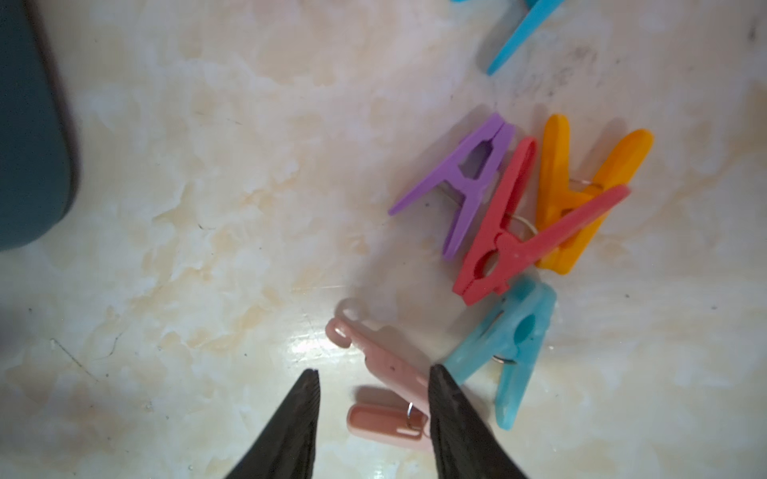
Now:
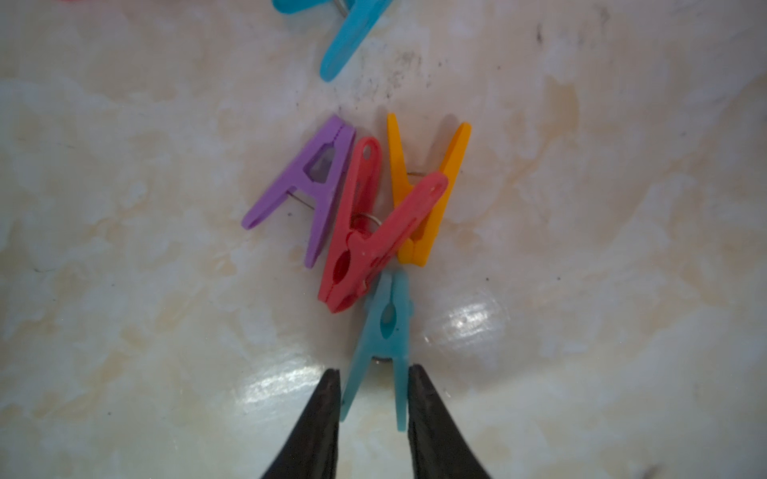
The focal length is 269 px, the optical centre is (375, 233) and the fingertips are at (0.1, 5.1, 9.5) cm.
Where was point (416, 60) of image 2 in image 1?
[590, 56]
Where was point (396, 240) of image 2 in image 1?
[551, 248]
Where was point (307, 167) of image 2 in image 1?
[460, 162]
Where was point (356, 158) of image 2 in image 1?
[517, 160]
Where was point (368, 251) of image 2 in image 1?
[522, 255]
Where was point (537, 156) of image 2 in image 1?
[718, 172]
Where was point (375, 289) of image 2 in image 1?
[512, 291]
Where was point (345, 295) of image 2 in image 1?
[485, 292]
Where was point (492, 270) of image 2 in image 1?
[634, 288]
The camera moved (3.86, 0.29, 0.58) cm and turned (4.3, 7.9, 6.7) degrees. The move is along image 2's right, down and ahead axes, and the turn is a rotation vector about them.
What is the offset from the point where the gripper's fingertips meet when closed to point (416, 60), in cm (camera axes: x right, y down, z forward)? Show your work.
Match in image 1: (590, 56)
Lens distortion: small
With the camera's turn undone = (590, 56) rotated by (-4.3, -7.9, -6.7) degrees = (510, 78)
Parallax in x = 510 - 416 = 94 px
Pixels from centre = 510 - 375 = 135 px
Depth = (focal length * move right - pixels from centre * move ahead) / parallax = (269 * 3.86 - 135 * 0.58) / 94 = (1038.34 - 78.3) / 94 = 960.04 / 94 = 10.2 cm
Right of the camera ~ 1.5 cm
Down from the camera ~ -6.1 cm
Offset = (right, down, depth) - fingertips = (1.5, -6.1, 10.2) - (0.1, 5.1, 9.5) = (1.4, -11.2, 0.7) cm
Between the fingers? no
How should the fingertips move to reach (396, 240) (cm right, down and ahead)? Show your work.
Match in image 1: (551, 248)
Lens distortion: small
With the camera's turn undone = (551, 248) rotated by (-4.3, -7.9, -6.7) degrees = (504, 249)
Parallax in x = 504 - 396 = 108 px
Pixels from centre = 504 - 375 = 129 px
Depth = (focal length * move right - pixels from centre * move ahead) / parallax = (269 * 3.86 - 129 * 0.58) / 108 = (1038.34 - 74.82) / 108 = 963.52 / 108 = 8.9 cm
Right of the camera = (x - centre x) * depth / focal length = (396 - 375) * 8.9 / 269 = 0.7 cm
Down from the camera = (y - centre y) * depth / focal length = (240 - 233) * 8.9 / 269 = 0.2 cm
Offset = (right, down, depth) - fingertips = (0.7, 0.2, 8.9) - (0.1, 5.1, 9.5) = (0.6, -4.9, -0.6) cm
Between the fingers? no
